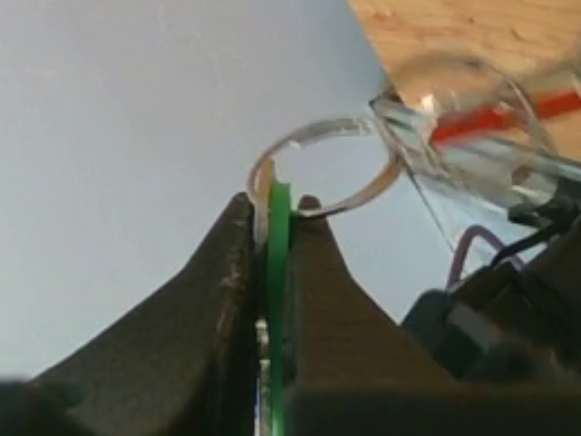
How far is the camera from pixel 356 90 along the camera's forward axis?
79.8 cm

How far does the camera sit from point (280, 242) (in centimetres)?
12.0

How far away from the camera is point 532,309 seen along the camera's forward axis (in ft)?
1.67

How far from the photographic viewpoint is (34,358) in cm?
76.2

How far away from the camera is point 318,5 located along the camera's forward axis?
76.6 centimetres

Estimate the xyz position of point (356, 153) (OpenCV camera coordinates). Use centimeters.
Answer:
(5.6, -5.6, 81.1)

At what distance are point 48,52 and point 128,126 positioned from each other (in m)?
0.08

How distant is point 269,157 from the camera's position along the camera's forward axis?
77.8cm

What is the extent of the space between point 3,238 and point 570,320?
0.42 meters

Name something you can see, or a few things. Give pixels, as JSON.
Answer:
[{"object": "keyring", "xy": [492, 119]}]

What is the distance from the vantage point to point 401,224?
2.780 ft

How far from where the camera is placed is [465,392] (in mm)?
35

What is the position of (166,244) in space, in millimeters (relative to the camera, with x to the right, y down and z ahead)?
(-97, 19, 776)
